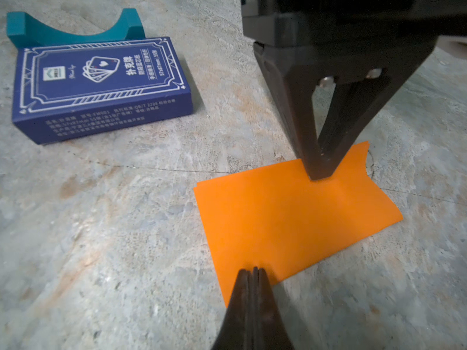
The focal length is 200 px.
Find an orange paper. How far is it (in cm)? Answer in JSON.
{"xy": [290, 218], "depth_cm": 11.6}
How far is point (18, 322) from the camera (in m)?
0.08
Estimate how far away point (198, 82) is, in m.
0.16
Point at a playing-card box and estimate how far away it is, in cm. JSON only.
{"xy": [99, 81], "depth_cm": 11.9}
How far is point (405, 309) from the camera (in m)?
0.10
